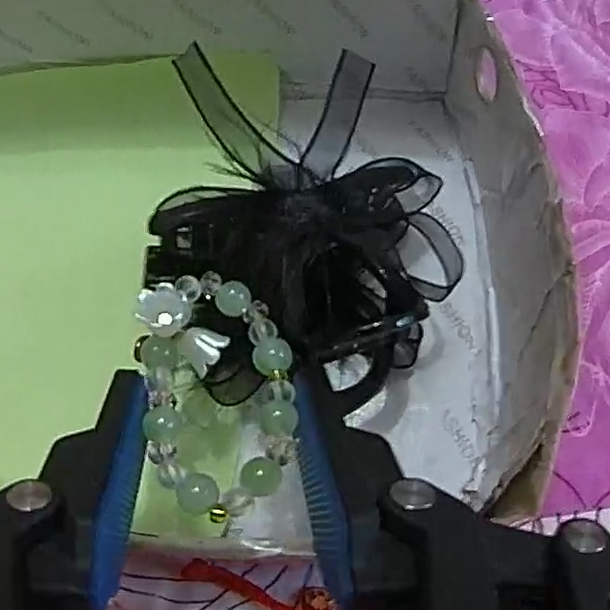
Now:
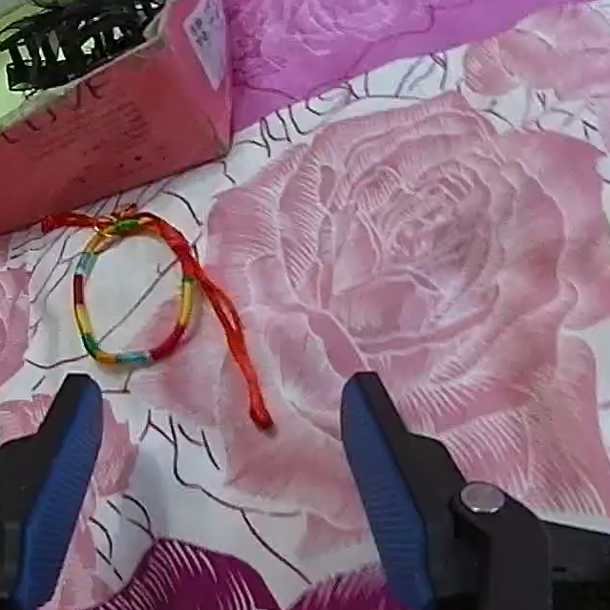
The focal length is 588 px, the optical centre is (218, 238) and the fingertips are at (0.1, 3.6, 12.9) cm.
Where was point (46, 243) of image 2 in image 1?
[190, 600]
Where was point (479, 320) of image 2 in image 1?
out of view
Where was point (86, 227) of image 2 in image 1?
[257, 606]
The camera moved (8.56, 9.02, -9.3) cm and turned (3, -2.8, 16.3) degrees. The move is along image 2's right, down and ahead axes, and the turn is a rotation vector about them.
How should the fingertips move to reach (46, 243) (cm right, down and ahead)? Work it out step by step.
In image 1: (190, 600)
Lens distortion: too large to triangulate
Depth by eye: about 20.8 cm
Right of the camera: about -6.3 cm
Down from the camera: about 0.2 cm
Offset = (right, down, depth) - fingertips = (-6.3, 0.2, 20.8) - (0.1, 3.6, 12.9) = (-6.4, -3.4, 7.9) cm
Would the fingertips close on that exact spot? no
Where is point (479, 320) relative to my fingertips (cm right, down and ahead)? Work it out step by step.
In image 1: out of view, so can't triangulate
Depth by eye: about 12.4 cm
Right of the camera: about 6.0 cm
Down from the camera: about 1.9 cm
Offset = (right, down, depth) - fingertips = (6.0, 1.9, 12.4) - (0.1, 3.6, 12.9) = (5.9, -1.7, -0.5) cm
Would the fingertips close on that exact spot? no
